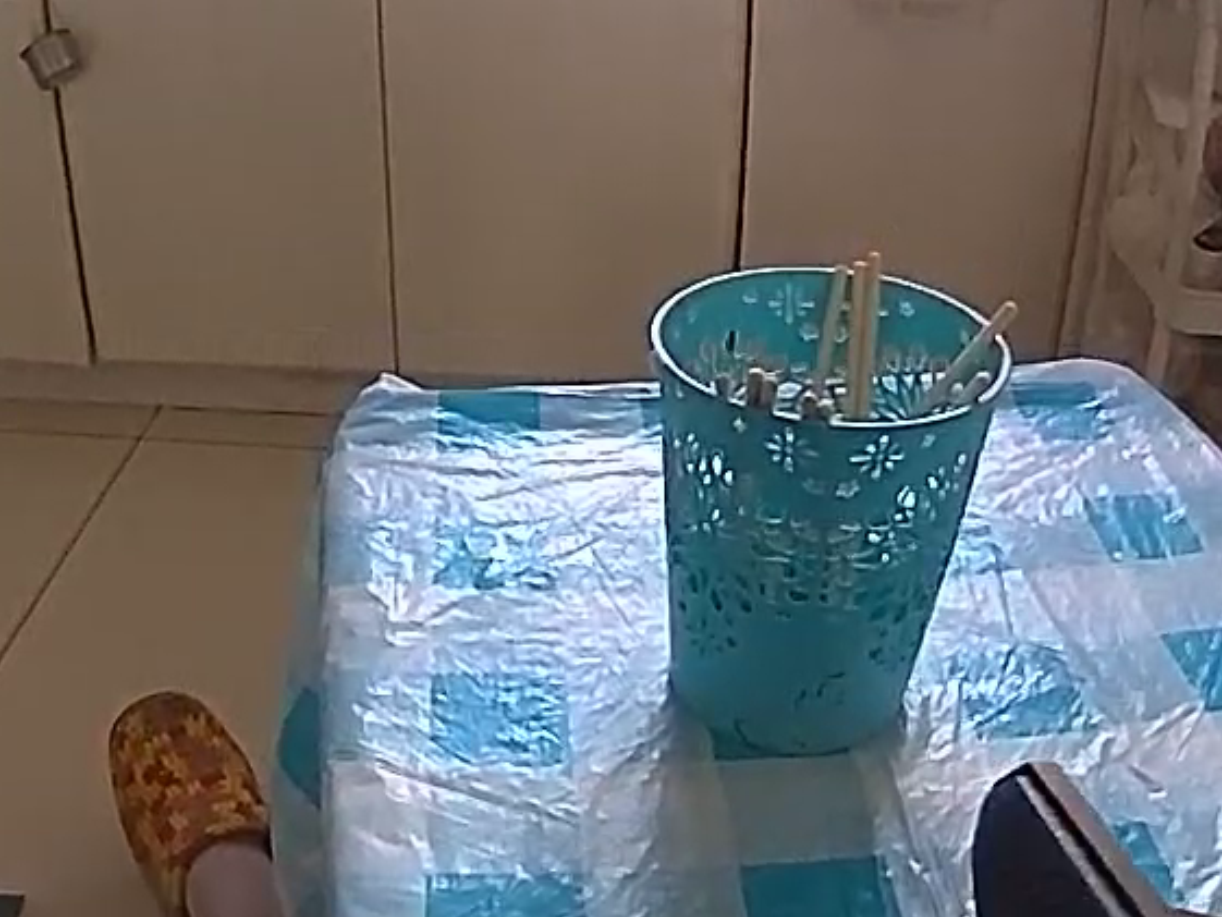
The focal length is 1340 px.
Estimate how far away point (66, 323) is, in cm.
155.5
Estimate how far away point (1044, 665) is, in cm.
53.2
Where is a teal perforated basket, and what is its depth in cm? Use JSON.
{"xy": [804, 530], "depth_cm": 44.2}
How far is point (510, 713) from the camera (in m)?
0.528
